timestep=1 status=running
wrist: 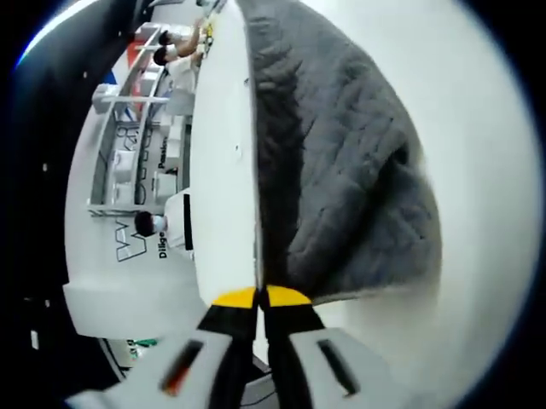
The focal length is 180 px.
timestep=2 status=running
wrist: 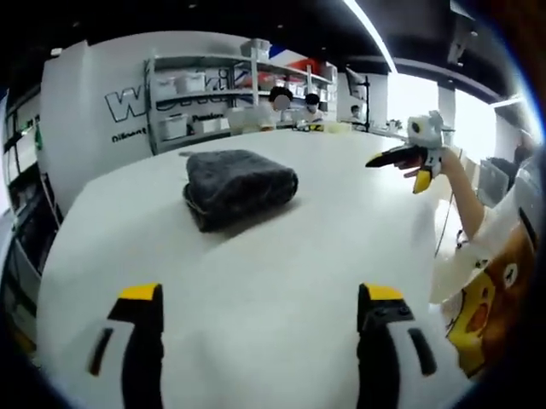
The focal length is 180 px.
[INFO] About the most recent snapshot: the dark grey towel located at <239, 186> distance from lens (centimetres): 26.5
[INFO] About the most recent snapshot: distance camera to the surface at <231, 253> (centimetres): 22.9
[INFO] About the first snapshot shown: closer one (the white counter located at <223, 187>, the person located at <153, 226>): white counter
